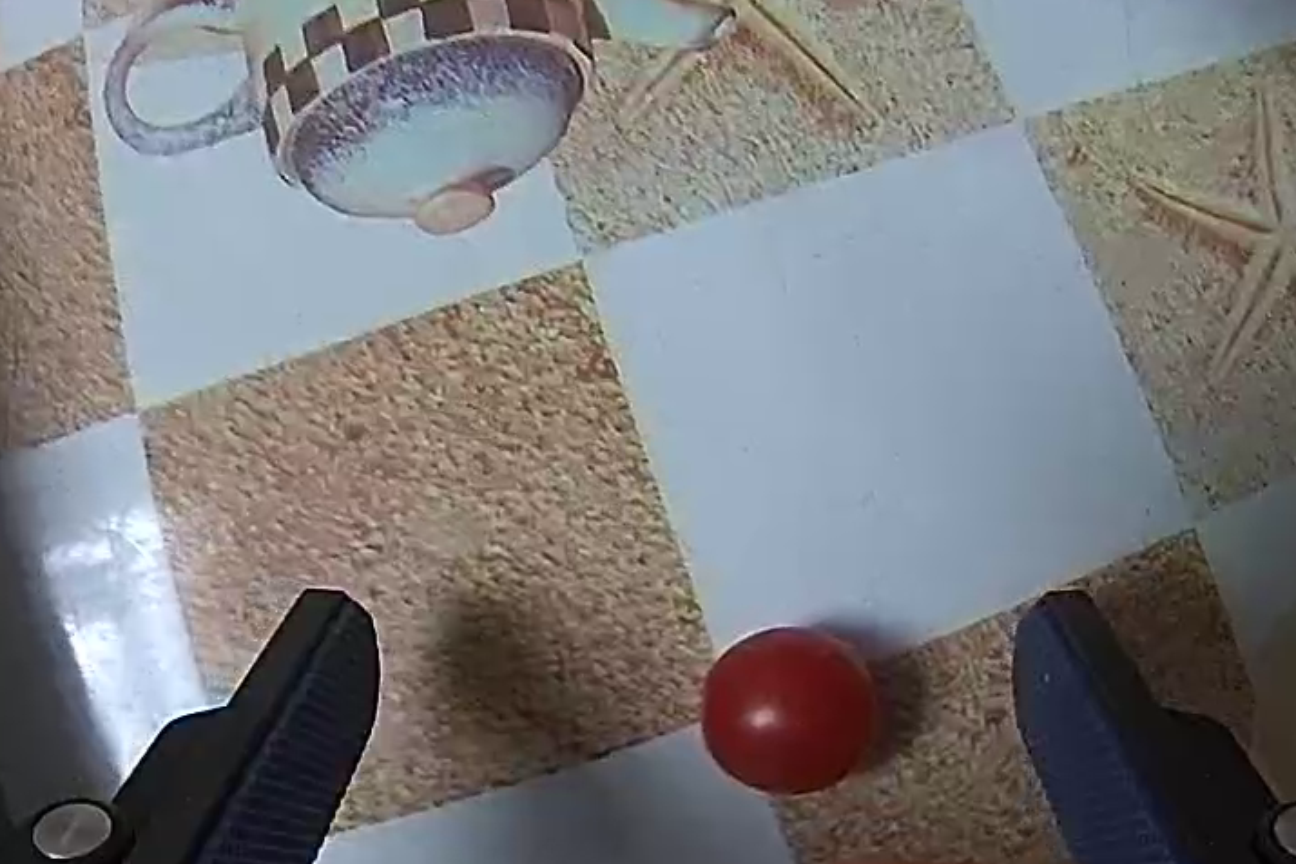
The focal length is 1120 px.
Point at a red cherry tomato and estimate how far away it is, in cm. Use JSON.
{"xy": [789, 700], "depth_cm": 11.6}
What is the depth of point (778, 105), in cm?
15.4
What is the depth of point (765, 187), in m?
0.15
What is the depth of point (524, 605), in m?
0.13
